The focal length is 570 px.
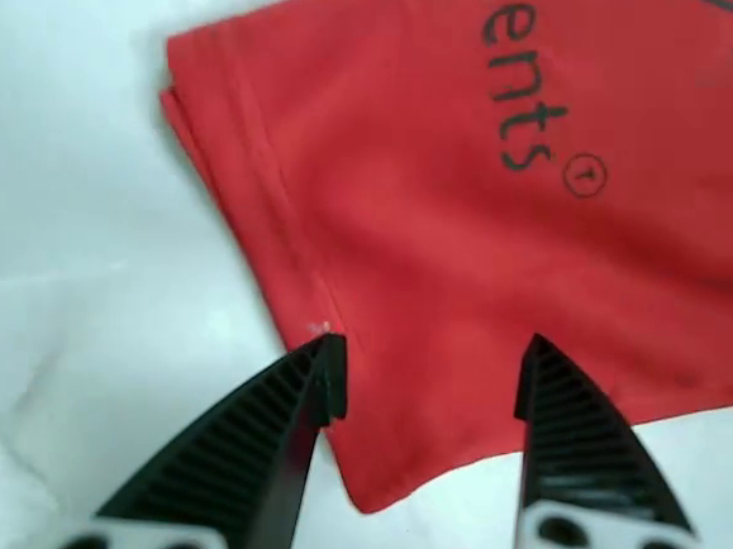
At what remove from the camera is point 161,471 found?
8.8cm

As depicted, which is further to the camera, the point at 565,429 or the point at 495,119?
the point at 495,119

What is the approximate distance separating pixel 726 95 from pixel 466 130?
0.069 m

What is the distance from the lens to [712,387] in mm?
184

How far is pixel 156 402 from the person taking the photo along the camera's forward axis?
0.643ft

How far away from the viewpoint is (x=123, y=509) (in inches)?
3.19

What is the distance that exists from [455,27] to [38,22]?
4.39 inches

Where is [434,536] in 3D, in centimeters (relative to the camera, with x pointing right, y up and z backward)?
(2.5, -9.7, -21.2)

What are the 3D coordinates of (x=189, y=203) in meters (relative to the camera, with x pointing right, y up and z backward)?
(-0.052, 0.021, -0.170)

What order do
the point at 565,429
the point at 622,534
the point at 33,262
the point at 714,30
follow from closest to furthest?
1. the point at 622,534
2. the point at 565,429
3. the point at 714,30
4. the point at 33,262

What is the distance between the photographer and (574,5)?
0.146 meters

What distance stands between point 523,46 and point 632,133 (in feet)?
0.127

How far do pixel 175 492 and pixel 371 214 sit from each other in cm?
10.1

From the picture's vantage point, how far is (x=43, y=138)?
16.5cm

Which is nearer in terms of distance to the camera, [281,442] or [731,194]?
[281,442]

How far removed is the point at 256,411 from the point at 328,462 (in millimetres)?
107

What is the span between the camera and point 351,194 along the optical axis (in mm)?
166

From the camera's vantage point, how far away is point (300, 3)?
148 millimetres

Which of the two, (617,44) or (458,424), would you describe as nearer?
(617,44)

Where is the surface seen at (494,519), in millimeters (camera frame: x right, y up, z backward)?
(46, -88, -208)

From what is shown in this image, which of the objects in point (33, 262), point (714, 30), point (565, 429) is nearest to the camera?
point (565, 429)

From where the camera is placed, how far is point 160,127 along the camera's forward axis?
0.162 m
